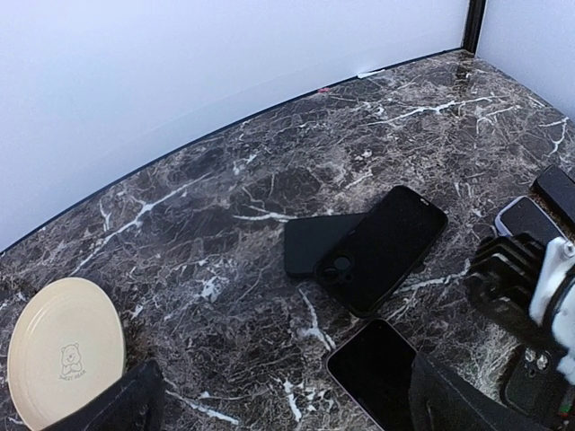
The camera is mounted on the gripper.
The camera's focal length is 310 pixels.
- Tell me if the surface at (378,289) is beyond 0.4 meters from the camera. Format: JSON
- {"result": false}
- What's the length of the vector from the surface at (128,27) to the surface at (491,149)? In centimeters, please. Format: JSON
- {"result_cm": 53.7}
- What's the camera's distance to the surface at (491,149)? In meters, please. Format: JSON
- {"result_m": 0.377}
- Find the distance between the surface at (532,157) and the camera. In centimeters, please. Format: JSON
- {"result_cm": 35.7}
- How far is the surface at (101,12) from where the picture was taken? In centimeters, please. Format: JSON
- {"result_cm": 28.3}
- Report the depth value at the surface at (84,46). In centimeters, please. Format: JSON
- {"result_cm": 30.2}
